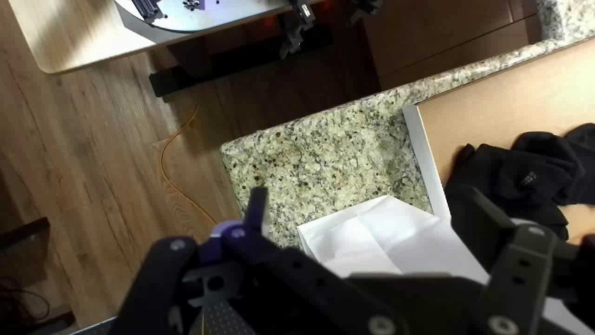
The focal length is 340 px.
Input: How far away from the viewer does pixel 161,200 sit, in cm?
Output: 129.3 cm.
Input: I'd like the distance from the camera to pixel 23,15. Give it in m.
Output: 0.480 m.
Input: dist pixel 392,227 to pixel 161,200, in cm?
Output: 109.7 cm.
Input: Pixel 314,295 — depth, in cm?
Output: 8.1 cm.
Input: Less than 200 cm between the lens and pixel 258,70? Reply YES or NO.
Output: YES.
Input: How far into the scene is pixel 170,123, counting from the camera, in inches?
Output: 50.4 in.
